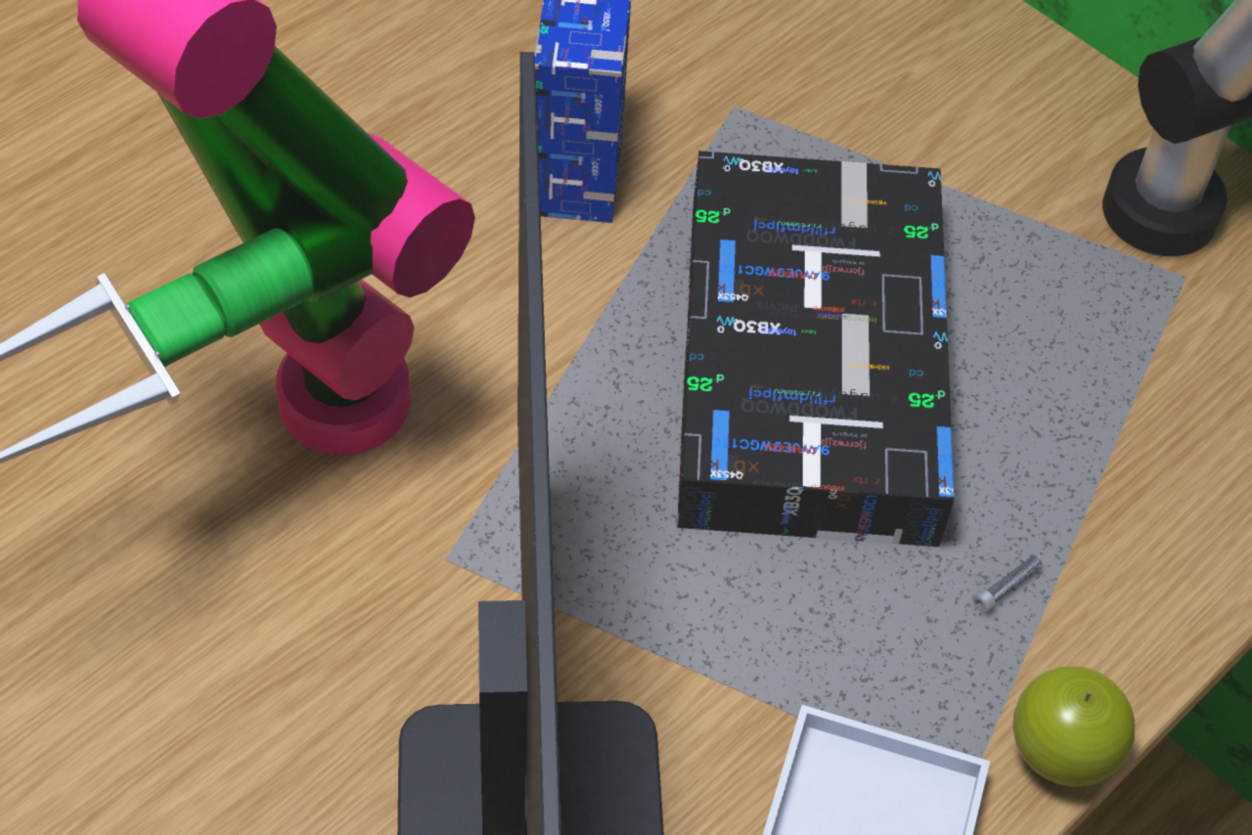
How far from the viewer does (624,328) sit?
5.224 feet

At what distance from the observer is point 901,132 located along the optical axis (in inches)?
67.94

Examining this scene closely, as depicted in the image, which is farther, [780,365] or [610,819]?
[780,365]

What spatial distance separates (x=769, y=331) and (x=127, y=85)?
23.12 inches

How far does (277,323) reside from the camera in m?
1.446

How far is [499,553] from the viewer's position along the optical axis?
4.823 feet

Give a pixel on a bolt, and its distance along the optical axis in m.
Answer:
(1005, 585), 1.459 m

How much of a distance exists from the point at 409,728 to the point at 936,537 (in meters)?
0.394

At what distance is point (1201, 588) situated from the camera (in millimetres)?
1481

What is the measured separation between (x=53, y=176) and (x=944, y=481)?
741 mm

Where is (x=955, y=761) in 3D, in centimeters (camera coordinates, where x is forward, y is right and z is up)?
(137.5, 21.6, -22.5)

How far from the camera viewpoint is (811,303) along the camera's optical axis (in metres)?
1.535

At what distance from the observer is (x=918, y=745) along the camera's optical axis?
1375 mm

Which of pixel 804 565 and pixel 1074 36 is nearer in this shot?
pixel 804 565

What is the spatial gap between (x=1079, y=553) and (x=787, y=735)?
26.1 cm

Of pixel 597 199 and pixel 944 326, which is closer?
pixel 944 326

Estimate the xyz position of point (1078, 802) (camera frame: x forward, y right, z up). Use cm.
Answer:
(137.9, 29.7, -25.3)

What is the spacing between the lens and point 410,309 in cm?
159.4
